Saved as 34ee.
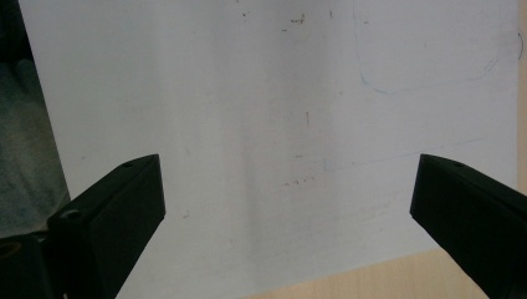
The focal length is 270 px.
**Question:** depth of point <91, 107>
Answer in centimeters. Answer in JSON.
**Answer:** {"value_cm": 24.5}

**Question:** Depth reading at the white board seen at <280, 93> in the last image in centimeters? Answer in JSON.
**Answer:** {"value_cm": 27.3}

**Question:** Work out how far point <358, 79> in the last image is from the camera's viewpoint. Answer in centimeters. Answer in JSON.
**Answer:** {"value_cm": 28.5}

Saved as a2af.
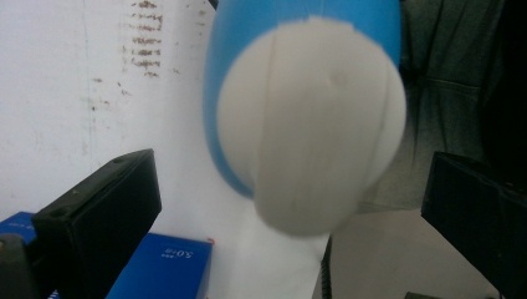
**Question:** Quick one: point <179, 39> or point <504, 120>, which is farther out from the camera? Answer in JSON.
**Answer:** {"value": "point <504, 120>"}

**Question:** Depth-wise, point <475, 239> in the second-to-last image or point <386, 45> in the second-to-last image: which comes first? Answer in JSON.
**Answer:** {"value": "point <475, 239> in the second-to-last image"}

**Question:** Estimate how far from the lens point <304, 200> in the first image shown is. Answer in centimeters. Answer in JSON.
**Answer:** {"value_cm": 29.1}

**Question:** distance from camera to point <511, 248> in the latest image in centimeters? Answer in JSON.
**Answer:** {"value_cm": 6.3}

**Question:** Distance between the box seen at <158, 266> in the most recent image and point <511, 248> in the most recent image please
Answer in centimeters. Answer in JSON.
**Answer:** {"value_cm": 30.5}

